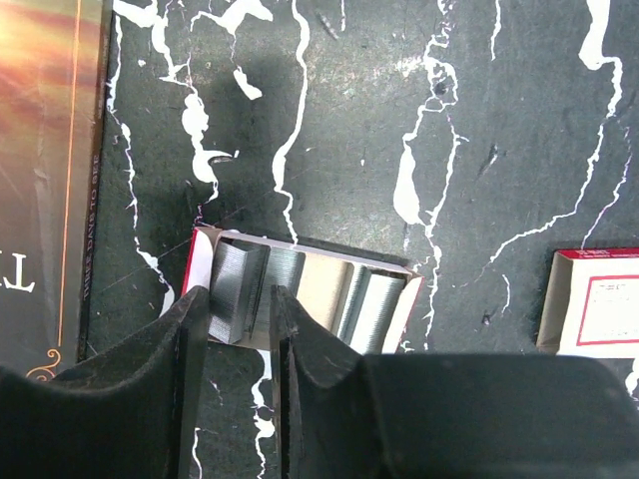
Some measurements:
What lateral offset do the fingertips have to make up to be aligned with the staples located at <233, 284>? (Unit: mm) Use a full sentence.
=> Relative to the jaws, the side-to-side position of the staples located at <233, 284> is 1 millimetre to the left.
Fingertips to the small open red-and-white box located at <324, 274>: how far? (Unit: mm) Reply in plain English.
=> Straight-line range from the fingertips to the small open red-and-white box located at <324, 274>: 32 millimetres.
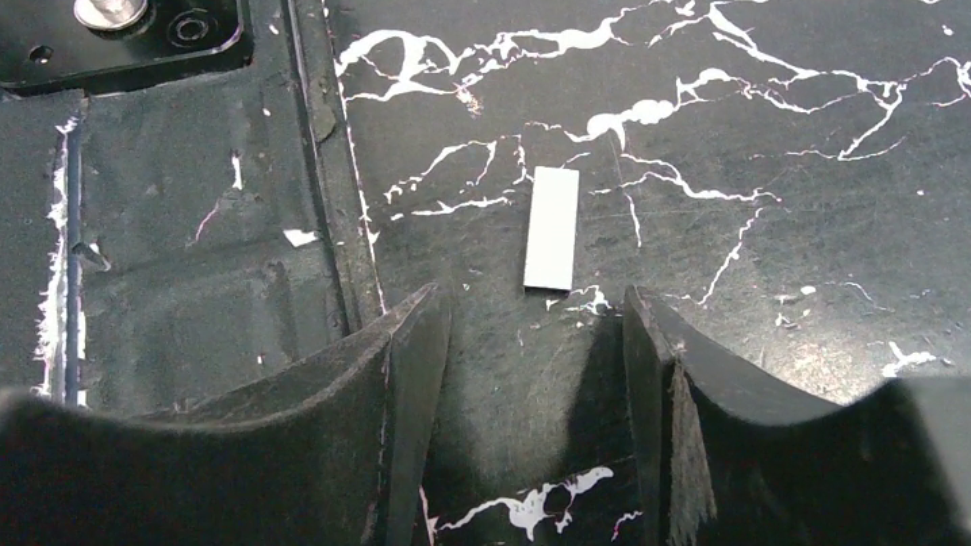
What lateral offset do the fingertips have to make up to be aligned with the staples located at <553, 230>? (Unit: mm) Use a full sentence.
=> Relative to the jaws, the side-to-side position of the staples located at <553, 230> is 5 millimetres to the right.
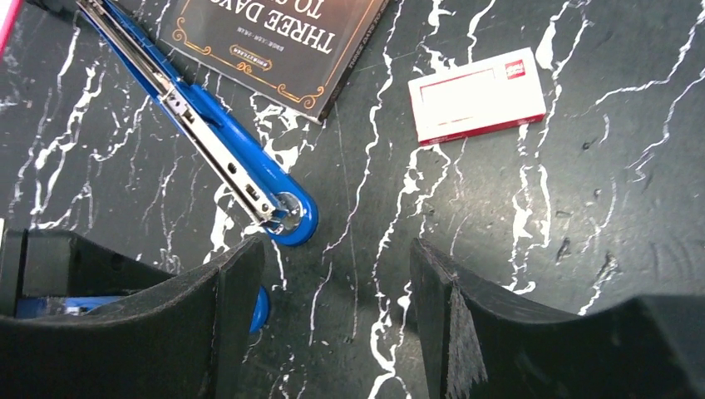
What lateral offset do the fingertips have to make up to be aligned with the small red-and-white box located at <476, 96>? (Unit: mm) Use a full sentence.
=> Relative to the jaws, the side-to-side position of the small red-and-white box located at <476, 96> is 79 millimetres to the right.
